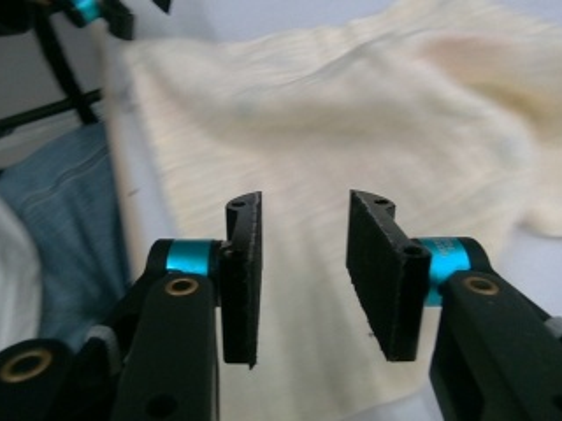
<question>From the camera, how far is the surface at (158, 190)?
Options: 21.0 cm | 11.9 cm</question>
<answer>21.0 cm</answer>
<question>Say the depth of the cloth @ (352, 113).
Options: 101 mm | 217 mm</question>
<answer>217 mm</answer>
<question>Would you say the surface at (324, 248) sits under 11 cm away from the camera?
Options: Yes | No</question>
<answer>No</answer>
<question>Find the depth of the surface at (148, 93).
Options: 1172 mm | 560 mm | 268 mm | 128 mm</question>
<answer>268 mm</answer>
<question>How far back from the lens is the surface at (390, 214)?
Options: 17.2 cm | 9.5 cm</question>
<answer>9.5 cm</answer>
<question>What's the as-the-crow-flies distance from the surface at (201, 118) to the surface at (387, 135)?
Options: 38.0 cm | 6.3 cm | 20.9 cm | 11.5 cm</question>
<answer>11.5 cm</answer>
